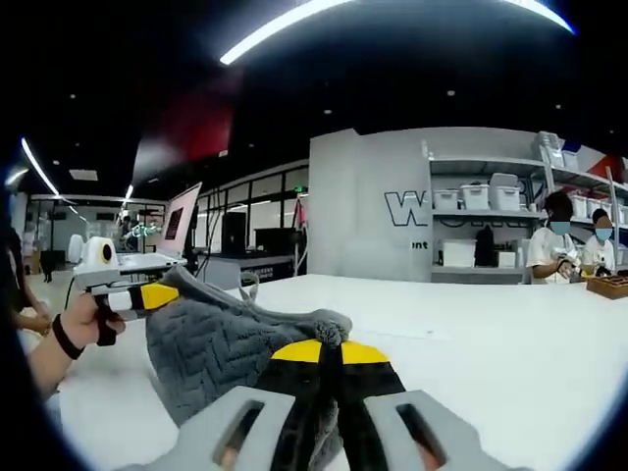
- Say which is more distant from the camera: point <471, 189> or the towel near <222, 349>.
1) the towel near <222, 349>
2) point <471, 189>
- 2) point <471, 189>
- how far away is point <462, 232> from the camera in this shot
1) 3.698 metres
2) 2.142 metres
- 2) 2.142 metres
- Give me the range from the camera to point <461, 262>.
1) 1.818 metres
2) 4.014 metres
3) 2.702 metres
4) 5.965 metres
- 1) 1.818 metres
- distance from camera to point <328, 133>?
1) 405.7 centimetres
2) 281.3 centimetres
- 2) 281.3 centimetres
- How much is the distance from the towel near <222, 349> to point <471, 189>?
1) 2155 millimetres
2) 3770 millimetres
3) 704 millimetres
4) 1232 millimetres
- 1) 2155 millimetres
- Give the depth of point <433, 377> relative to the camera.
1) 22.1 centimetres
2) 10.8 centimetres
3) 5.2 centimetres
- 1) 22.1 centimetres
